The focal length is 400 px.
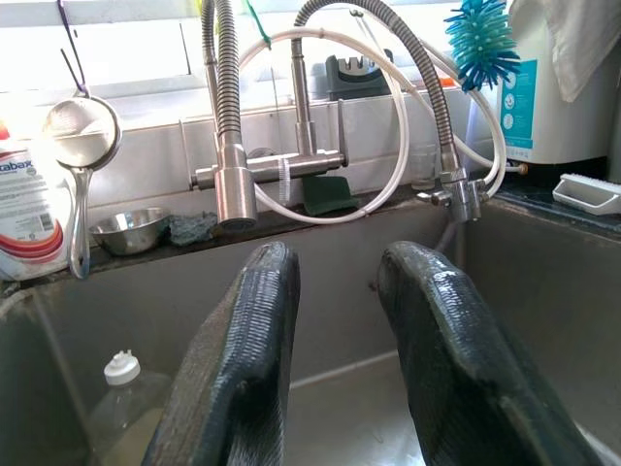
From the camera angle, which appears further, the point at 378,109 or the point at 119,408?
the point at 378,109

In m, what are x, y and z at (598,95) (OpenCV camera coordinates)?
(0.319, -0.151, 0.432)

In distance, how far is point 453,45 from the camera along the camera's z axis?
38.4 cm

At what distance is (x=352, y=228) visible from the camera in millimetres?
483

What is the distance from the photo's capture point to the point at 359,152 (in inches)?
20.54

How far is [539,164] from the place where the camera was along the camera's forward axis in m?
0.48

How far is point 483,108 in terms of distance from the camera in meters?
0.41

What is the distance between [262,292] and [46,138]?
0.44 m

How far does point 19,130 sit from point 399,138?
44.2 centimetres

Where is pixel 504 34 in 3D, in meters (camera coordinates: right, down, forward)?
(0.184, -0.189, 0.372)

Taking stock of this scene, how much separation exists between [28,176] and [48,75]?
13.2cm

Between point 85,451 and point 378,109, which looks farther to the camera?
point 378,109

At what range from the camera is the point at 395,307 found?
91mm

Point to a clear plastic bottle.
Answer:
(127, 409)

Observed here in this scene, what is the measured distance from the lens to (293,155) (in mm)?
457

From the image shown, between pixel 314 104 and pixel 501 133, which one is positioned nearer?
pixel 501 133

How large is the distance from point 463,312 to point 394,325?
0.103 feet

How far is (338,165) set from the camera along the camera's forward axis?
1.566 ft
